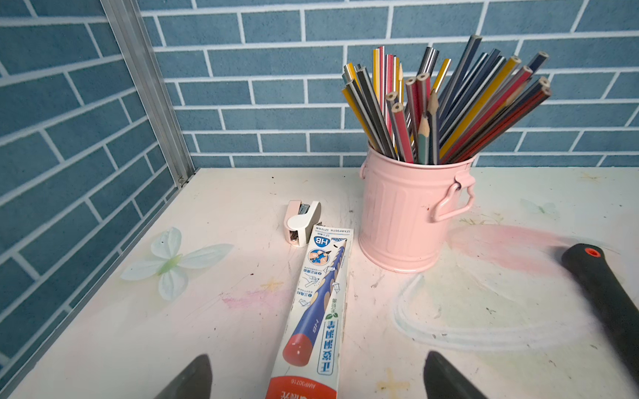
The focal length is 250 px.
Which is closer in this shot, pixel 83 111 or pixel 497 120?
pixel 497 120

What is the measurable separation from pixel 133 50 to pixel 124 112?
8.1 cm

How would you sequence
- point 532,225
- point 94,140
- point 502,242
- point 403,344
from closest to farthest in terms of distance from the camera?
point 403,344 → point 502,242 → point 532,225 → point 94,140

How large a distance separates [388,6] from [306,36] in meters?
0.108

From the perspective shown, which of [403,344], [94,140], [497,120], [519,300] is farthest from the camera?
[94,140]

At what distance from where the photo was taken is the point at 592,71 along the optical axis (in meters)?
0.380

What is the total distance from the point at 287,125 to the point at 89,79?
262 millimetres

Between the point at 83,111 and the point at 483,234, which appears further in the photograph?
the point at 83,111

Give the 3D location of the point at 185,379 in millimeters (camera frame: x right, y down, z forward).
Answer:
(-42, 53, 74)

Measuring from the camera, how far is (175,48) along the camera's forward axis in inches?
14.03

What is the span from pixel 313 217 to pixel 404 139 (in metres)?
0.140

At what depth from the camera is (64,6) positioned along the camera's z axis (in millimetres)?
305

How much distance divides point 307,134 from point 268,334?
30.1 cm

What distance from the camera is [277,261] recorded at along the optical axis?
26.9cm

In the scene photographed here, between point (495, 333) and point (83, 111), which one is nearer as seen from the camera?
point (495, 333)

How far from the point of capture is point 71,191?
30.5 cm

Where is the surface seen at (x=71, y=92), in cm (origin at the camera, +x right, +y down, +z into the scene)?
(-30.6, -12.4, 31.2)

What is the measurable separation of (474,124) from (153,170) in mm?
461

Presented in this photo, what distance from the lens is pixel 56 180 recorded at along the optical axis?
0.957 ft

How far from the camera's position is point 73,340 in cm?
20.7

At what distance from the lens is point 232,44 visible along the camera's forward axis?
352mm

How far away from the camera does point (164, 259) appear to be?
0.933ft

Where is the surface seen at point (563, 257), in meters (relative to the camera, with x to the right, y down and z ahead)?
(0.255, 0.057, 0.258)
